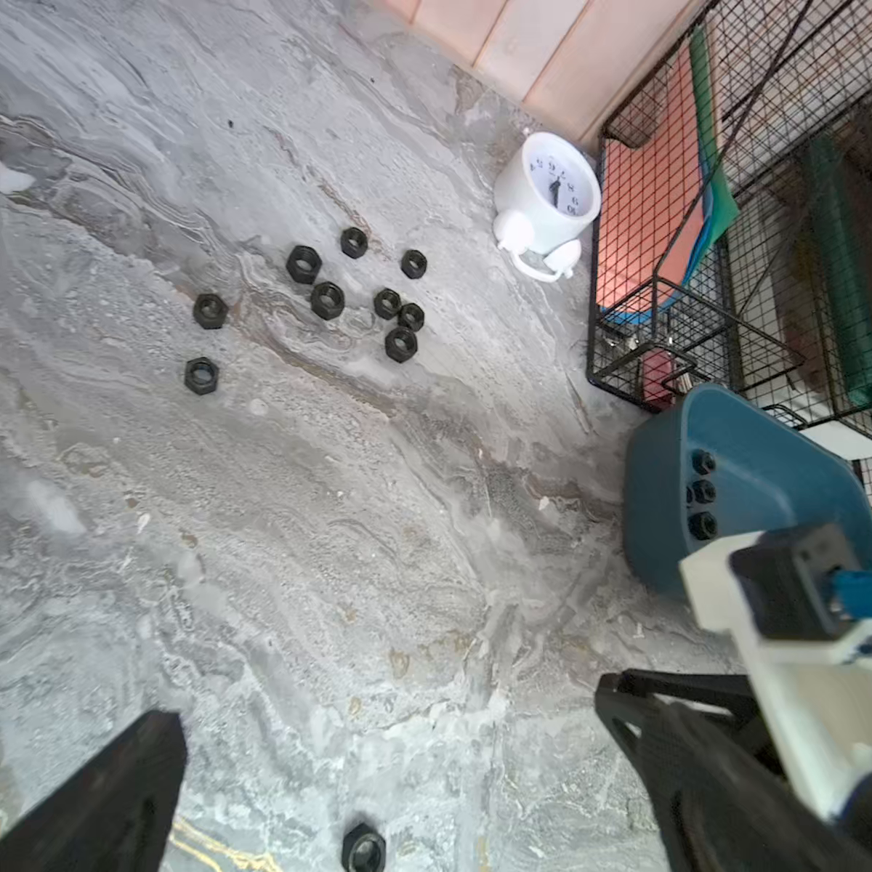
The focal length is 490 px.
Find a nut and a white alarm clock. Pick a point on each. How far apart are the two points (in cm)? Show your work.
Nut: pixel (302, 264), depth ≈ 33.2 cm
White alarm clock: pixel (544, 186), depth ≈ 42.1 cm
Difference across the image ≈ 21.1 cm
Depth difference = 42.1 − 33.2 = 8.9 cm
Straight-line distance = √(difference across the image² + depth difference²) = √(21.1² + 8.9²) = 22.9 cm
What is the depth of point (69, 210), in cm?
28.1
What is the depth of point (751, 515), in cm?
45.4
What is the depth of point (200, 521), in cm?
26.4
